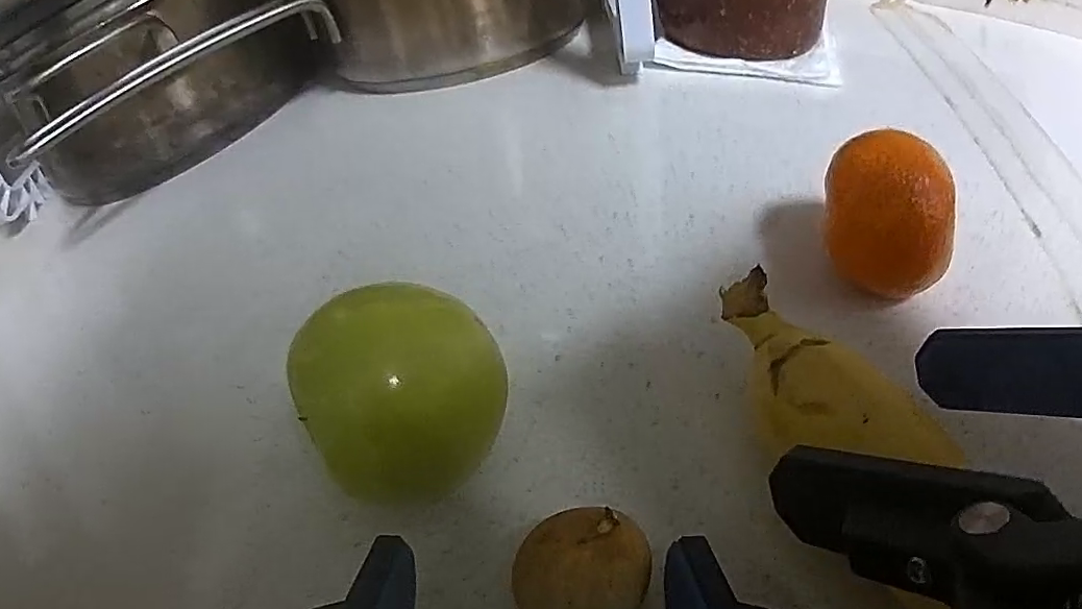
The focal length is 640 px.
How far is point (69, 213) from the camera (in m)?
0.302
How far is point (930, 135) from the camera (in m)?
0.217
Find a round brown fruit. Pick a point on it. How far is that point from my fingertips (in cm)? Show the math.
Where the fingertips would meet: pixel (537, 555), depth ≈ 13.1 cm
Round brown fruit: pixel (584, 562), depth ≈ 10.9 cm
Forward = object depth - fingertip depth = 10.9 - 13.1 = -2.2 cm
Right of the fingertips ≈ 0.8 cm
Down from the fingertips ≈ -0.4 cm
Distance = √(forward² + right² + down²) = √((-2.2)² + 0.8² + (-0.4)²) = 2.4 cm
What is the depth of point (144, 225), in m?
0.264
